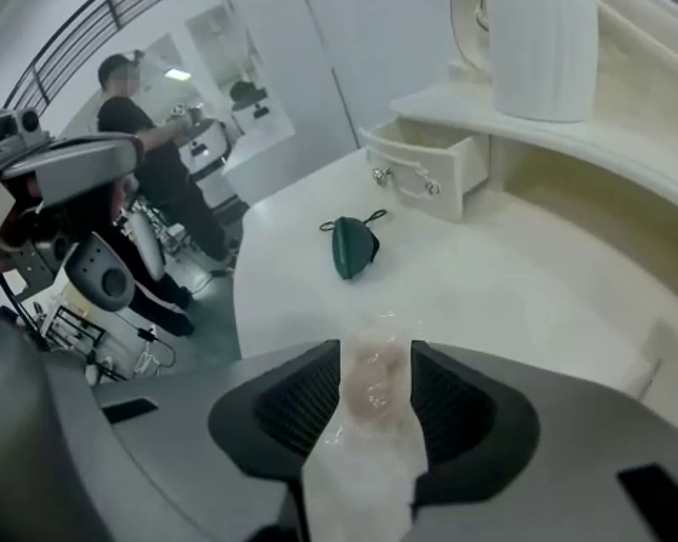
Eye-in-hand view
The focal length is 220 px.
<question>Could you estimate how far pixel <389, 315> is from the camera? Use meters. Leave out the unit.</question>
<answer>0.168</answer>
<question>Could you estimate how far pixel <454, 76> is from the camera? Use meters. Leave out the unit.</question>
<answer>0.218</answer>
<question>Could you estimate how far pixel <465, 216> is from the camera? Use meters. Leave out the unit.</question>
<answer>0.191</answer>
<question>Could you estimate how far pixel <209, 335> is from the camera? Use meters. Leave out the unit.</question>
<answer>1.386</answer>
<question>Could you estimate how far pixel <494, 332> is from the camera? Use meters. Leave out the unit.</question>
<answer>0.125</answer>
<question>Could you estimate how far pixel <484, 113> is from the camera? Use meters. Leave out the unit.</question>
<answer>0.137</answer>
